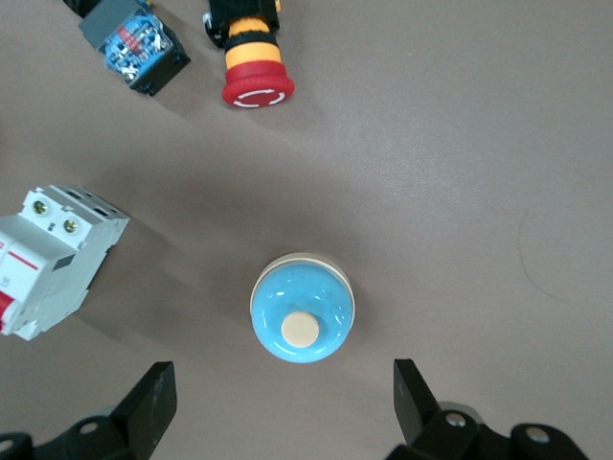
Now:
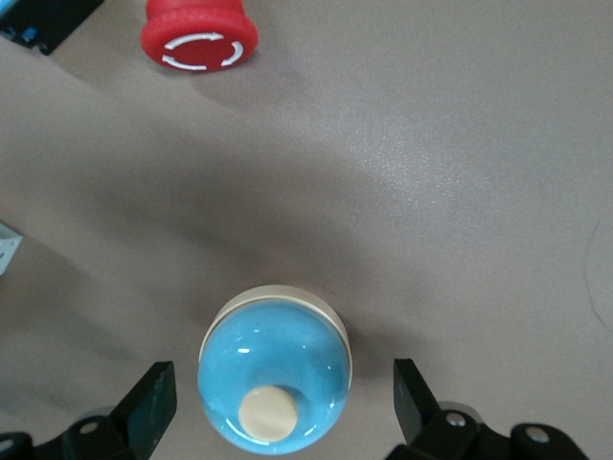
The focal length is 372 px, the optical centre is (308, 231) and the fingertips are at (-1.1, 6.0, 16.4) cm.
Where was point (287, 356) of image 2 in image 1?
[311, 296]
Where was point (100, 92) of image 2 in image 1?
[185, 120]
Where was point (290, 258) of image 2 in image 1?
[312, 234]
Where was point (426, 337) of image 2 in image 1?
[406, 290]
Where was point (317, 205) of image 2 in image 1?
[331, 197]
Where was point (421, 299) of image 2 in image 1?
[403, 263]
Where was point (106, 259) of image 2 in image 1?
[186, 234]
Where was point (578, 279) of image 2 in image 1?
[513, 250]
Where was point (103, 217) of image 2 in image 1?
[185, 205]
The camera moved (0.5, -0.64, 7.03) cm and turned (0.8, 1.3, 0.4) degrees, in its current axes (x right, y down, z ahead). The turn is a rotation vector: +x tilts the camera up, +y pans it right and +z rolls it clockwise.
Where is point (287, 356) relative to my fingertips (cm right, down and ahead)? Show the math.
In image 1: (311, 296)
Lens distortion: small
With the camera's turn undone = (311, 296) rotated by (-0.8, -1.3, -0.4) degrees = (303, 301)
Parallax in y = 301 − 356 = -55 px
Pixels from centre = 301 − 231 = 70 px
Depth = (focal length × move down − pixels from centre × move ahead) ÷ parallax = (372 × (-0.64) − 70 × 7.03) ÷ (-55) = (-238.08 − 492.1) ÷ (-55) = -730.18 ÷ (-55) = 13.3 cm
Right of the camera = (x − centre x) × depth ÷ focal length = (287 − 308) × 13.3 ÷ 372 = -0.8 cm
Down from the camera = (y − centre y) × depth ÷ focal length = (356 − 231) × 13.3 ÷ 372 = 4.5 cm
Offset = (right, down, depth) − fingertips = (-0.8, 4.5, 13.3) − (-1.1, 6.0, 16.4) = (0.3, -1.5, -3.1) cm
Between the fingers? no
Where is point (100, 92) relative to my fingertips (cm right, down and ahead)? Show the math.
In image 1: (185, 120)
Lens distortion: small
With the camera's turn undone = (185, 120) rotated by (-0.8, -1.3, -0.4) degrees = (175, 126)
Parallax in x = 175 − 100 = 75 px
Pixels from centre = 175 − 308 = -133 px
Depth = (focal length × move right − pixels from centre × move ahead) ÷ parallax = (372 × 0.5 − (-133) × 7.03) ÷ 75 = (186 − (-934.99)) ÷ 75 = 1120.99 ÷ 75 = 14.9 cm
Right of the camera ≈ -8.5 cm
Down from the camera ≈ -5.6 cm
Offset = (right, down, depth) − fingertips = (-8.5, -5.6, 14.9) − (-1.1, 6.0, 16.4) = (-7.4, -11.6, -1.5) cm
Between the fingers? no
